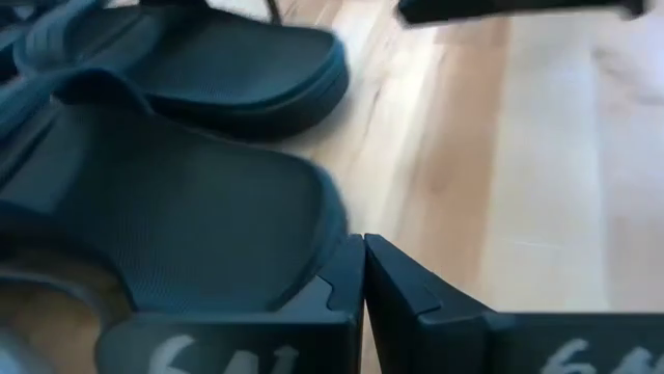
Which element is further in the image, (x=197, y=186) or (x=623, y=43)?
(x=623, y=43)

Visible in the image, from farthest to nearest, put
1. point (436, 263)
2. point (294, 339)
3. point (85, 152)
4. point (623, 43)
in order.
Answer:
point (623, 43) → point (85, 152) → point (436, 263) → point (294, 339)

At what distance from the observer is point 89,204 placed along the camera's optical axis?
0.474 ft

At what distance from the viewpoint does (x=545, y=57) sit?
193 mm

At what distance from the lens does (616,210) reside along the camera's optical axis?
13.6cm

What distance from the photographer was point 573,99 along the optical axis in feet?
0.56

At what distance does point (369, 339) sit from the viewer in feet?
0.41

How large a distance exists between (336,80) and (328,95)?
10mm

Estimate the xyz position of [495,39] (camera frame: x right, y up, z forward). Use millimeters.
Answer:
(101, 94, 208)

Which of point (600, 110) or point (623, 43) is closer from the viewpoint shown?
point (600, 110)

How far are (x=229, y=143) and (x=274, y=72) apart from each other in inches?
1.98

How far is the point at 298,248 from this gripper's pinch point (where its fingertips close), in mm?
29

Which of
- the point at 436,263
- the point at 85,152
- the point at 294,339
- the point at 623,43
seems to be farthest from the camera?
the point at 623,43

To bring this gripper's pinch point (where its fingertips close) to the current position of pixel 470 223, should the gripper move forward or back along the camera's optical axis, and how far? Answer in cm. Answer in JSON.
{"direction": "forward", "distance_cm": 3.4}

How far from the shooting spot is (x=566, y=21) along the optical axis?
20.7 centimetres

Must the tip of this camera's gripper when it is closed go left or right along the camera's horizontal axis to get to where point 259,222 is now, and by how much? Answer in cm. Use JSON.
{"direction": "left", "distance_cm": 4.0}

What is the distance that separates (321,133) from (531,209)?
10.8 cm

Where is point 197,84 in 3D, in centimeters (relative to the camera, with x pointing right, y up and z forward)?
(-7.5, 5.8, 18.4)

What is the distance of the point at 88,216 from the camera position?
0.14m

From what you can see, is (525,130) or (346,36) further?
(346,36)

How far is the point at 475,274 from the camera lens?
131 millimetres

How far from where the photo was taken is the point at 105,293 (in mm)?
129

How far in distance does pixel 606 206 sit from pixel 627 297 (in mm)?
38

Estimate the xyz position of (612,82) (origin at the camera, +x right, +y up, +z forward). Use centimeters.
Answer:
(14.6, 5.7, 17.5)

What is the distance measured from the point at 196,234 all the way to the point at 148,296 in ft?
0.09

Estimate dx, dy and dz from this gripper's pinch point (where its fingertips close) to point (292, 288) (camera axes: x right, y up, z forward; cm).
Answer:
(-2.5, -1.5, 0.8)

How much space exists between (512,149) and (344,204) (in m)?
0.09
